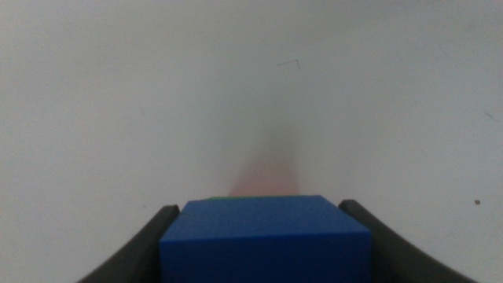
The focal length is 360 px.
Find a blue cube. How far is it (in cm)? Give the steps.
Location: (269, 239)
Opposite edges: (161, 239), (370, 239)
Apparent span = 370 − 161 = 209 px
Real span ≈ 5.6 cm
Distance = focal length × real span ÷ apparent span = 360 × 5.6 ÷ 209 = 9.6 cm
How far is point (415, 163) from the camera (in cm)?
25.3
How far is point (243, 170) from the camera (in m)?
0.247
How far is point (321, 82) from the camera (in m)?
0.261
